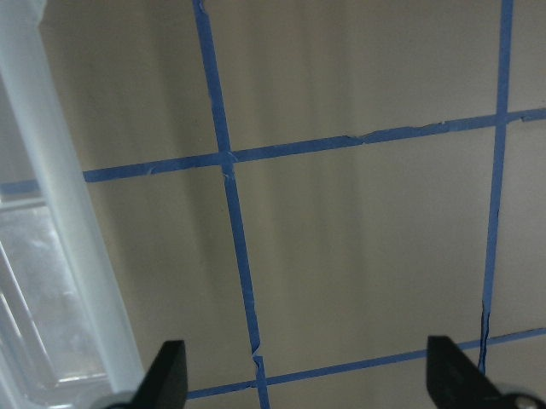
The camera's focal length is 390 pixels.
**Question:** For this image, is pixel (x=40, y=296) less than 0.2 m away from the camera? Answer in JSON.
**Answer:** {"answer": false}

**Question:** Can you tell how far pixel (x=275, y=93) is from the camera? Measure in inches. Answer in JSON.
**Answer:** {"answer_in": 12.3}

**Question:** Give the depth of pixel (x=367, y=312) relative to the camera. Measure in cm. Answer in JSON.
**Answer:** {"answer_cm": 39.3}

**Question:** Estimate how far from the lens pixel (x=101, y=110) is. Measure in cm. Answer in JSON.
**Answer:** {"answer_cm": 30.1}

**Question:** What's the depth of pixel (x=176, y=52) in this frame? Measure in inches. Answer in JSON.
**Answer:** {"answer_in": 11.6}

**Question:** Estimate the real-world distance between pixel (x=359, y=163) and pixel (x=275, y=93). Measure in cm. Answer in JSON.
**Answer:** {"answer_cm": 9.3}

